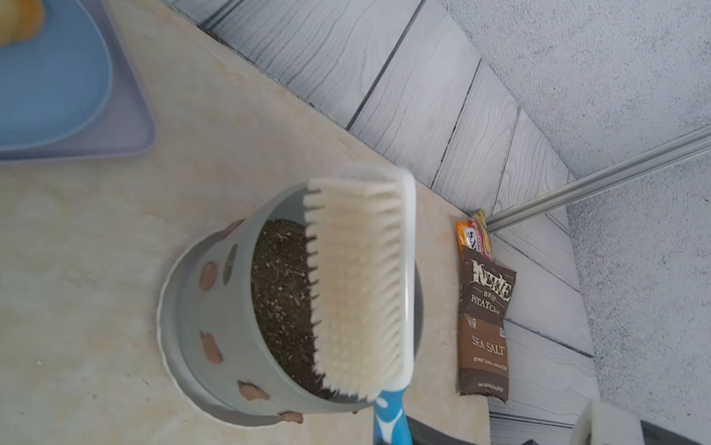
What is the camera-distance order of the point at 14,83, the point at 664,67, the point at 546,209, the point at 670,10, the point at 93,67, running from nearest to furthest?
the point at 14,83, the point at 93,67, the point at 670,10, the point at 664,67, the point at 546,209

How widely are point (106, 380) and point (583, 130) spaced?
2.540 feet

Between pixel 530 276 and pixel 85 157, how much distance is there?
0.724 m

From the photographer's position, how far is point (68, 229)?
1.234 feet

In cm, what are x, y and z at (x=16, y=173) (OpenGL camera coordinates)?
(-27.2, 3.6, -36.7)

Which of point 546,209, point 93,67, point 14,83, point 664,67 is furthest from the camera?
point 546,209

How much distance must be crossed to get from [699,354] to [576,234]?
12.20 inches

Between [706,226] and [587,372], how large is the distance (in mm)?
363

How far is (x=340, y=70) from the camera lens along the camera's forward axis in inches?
22.52

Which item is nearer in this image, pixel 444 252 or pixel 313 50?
pixel 313 50

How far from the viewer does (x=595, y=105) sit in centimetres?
60.4

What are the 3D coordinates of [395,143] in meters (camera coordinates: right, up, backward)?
(0.079, 0.133, -0.677)

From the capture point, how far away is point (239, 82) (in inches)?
21.44

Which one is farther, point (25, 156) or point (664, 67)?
point (664, 67)

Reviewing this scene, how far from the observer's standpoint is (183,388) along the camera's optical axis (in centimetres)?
37.6

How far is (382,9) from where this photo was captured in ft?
1.683

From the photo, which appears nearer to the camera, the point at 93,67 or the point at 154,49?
the point at 93,67

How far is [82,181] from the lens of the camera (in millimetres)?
394

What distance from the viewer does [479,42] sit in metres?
0.547

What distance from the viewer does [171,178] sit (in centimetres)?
44.6

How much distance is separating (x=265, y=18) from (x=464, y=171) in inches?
16.85

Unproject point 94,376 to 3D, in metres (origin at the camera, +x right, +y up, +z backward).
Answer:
(-0.215, -0.123, -0.353)

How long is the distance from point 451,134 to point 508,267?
305 mm
